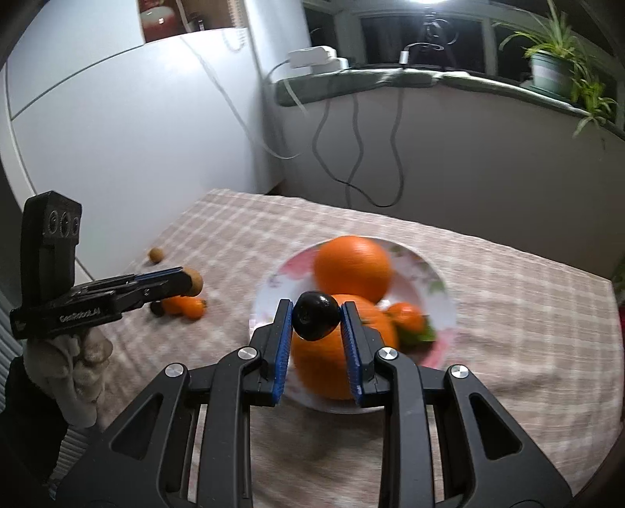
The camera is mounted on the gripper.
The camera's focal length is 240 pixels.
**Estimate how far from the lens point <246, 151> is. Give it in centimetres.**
61.0

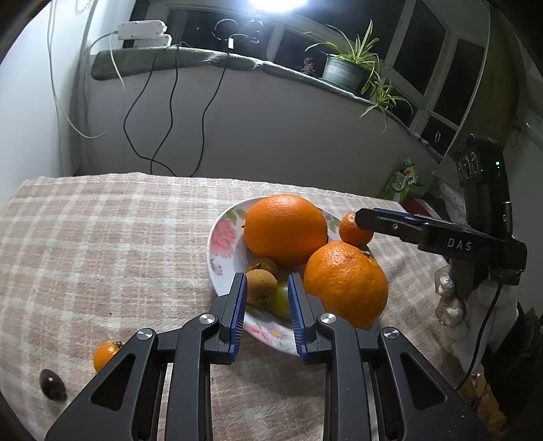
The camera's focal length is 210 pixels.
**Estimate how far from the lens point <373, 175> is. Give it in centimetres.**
79.3

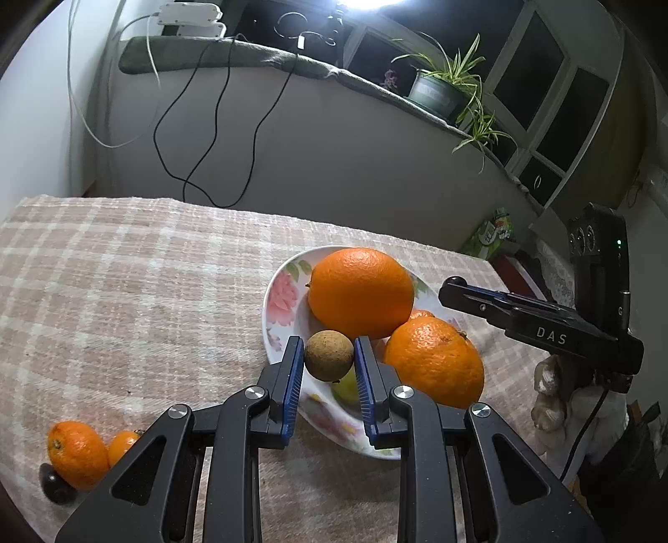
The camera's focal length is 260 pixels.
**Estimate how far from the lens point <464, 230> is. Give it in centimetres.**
84.0

